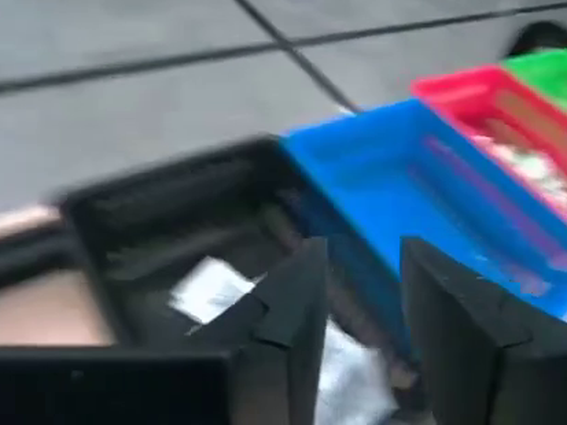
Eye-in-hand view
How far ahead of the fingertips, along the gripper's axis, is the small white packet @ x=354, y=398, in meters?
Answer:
Looks like 0.055 meters.
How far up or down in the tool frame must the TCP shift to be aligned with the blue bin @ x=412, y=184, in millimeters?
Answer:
The gripper should go 52 millimeters down.
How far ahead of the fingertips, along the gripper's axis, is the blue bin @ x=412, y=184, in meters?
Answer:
Looks like 0.195 meters.
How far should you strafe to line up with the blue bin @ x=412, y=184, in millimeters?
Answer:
From here, 50 millimeters right.
